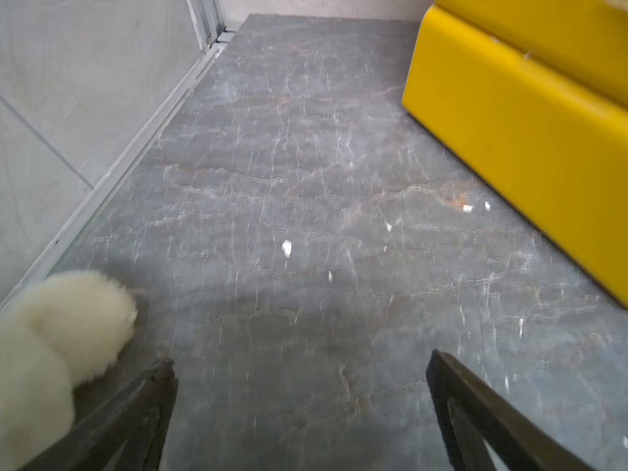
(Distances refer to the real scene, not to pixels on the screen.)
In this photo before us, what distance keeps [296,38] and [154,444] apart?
14.74 inches

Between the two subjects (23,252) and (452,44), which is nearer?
(452,44)

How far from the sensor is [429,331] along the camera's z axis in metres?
0.15

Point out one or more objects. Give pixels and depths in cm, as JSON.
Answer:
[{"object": "white plush toy", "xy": [8, 358], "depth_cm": 8.9}]

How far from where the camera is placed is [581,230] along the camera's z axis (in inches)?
5.97

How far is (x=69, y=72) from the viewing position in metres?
0.23

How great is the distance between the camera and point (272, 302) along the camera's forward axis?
0.16m

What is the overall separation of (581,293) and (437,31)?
175 mm

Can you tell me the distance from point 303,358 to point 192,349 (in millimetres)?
63

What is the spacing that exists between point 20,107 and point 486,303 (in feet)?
1.19

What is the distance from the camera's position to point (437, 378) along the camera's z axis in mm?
95

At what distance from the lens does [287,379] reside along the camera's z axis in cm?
14.1

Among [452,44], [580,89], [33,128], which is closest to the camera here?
[580,89]

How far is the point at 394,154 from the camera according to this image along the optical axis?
0.710 ft

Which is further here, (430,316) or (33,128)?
(33,128)

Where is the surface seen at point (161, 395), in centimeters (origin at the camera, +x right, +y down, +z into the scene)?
(-5.1, 5.0, 8.8)

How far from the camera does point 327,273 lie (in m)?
0.17

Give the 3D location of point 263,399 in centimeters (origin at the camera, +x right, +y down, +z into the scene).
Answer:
(-2.6, 7.8, 13.6)
